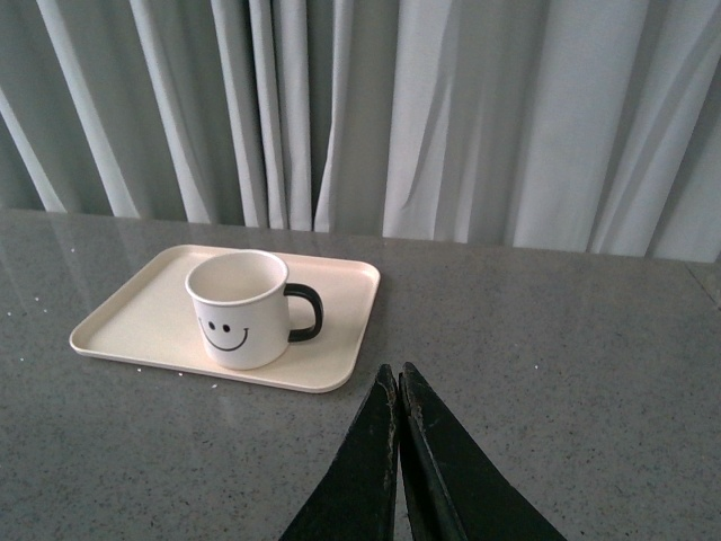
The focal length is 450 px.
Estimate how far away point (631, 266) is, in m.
0.609
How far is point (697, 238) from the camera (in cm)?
58.7
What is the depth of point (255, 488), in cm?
33.5
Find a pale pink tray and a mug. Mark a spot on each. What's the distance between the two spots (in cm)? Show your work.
Pale pink tray: pixel (143, 326), depth ~ 50.2 cm
Mug: pixel (239, 290), depth ~ 47.9 cm
Offset in the image plane ~ 12.2 cm
Depth offset = 50.2 - 47.9 = 2.3 cm
Straight-line distance = sqrt(offset in the image plane**2 + depth offset**2) = sqrt(12.2**2 + 2.3**2) = 12.4 cm
